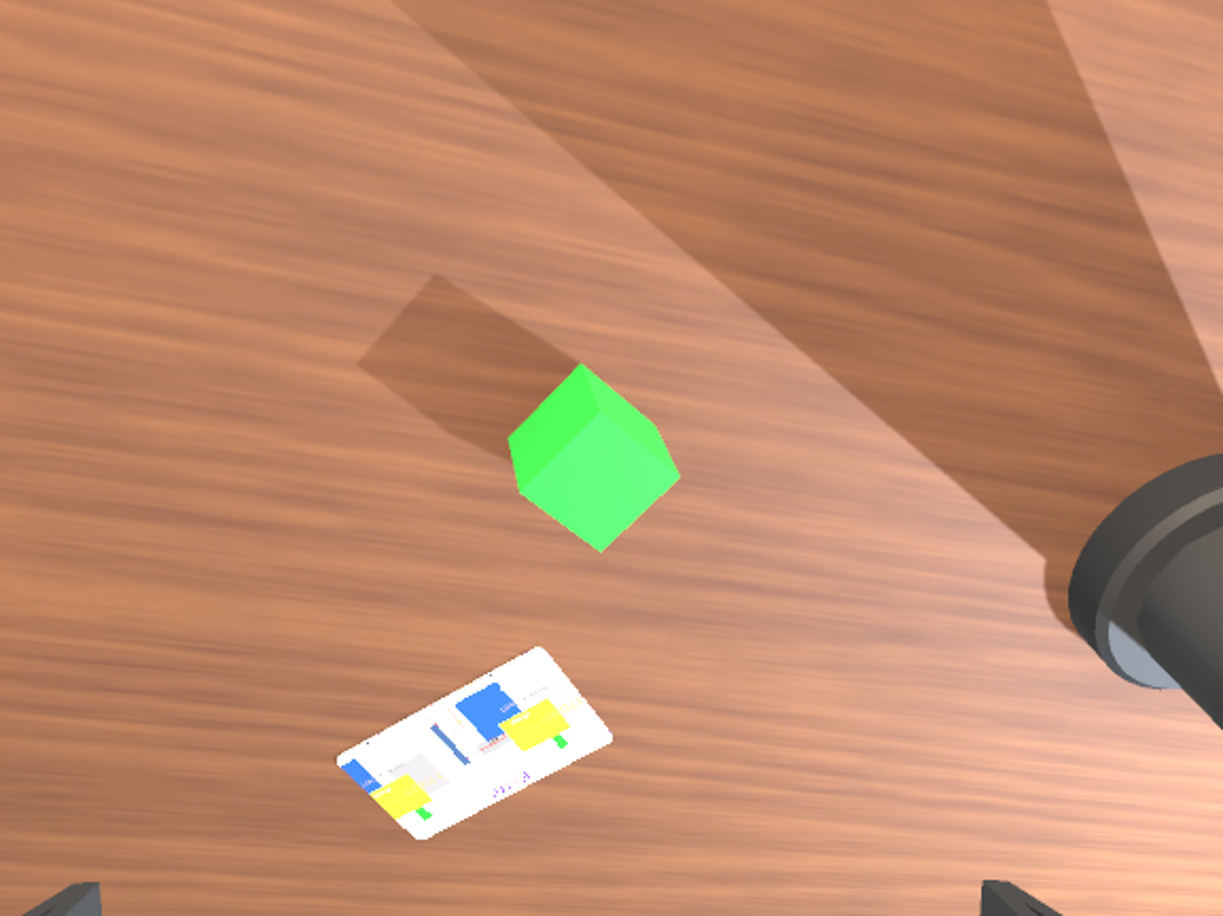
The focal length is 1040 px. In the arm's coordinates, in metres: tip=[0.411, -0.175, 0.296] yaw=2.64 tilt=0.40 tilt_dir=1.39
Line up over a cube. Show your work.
Cube: pixel (590, 459)
Going straight down, the gripper lands at: (449, 302)
Error right in the picture ≈ 0.034 m
Error up in the picture ≈ -0.035 m
Picture right, in the arm's axes = (cos(yaw), sin(yaw)) = (cos(2.64), sin(2.64)) = (-0.877, 0.481)
Picture up, in the arm's axes = (-sin(yaw), cos(yaw)) = (-0.481, -0.877)
Move = error right × picture right + error up × picture up = 0.034 × (-0.877, 0.481) + (-0.035) × (-0.481, -0.877) = (-0.013, 0.047) m
New position = tip + move = (0.411, -0.175) + (-0.013, 0.047) = (0.398, -0.128) m
Distance to move = √((-0.013)² + 0.047²) = 0.049 m
Already lined up (within 0.02 m)? 0.049 ≥ 0.02, so no
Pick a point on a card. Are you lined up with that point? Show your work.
Card: pixel (477, 745)
Going straight down, the gripper lands at: (449, 302)
Error right in the picture ≈ 0.001 m
Error up in the picture ≈ -0.166 m
Picture right, in the arm's axes = (cos(yaw), sin(yaw)) = (cos(2.64), sin(2.64)) = (-0.877, 0.481)
Picture up, in the arm's axes = (-sin(yaw), cos(yaw)) = (-0.481, -0.877)
Move = error right × picture right + error up × picture up = 0.001 × (-0.877, 0.481) + (-0.166) × (-0.481, -0.877) = (0.079, 0.146) m
New position = tip + move = (0.411, -0.175) + (0.079, 0.146) = (0.490, -0.029) m
Distance to move = √(0.079² + 0.146²) = 0.166 m
Lined up (within 0.02 m)? 0.166 ≥ 0.02, so no
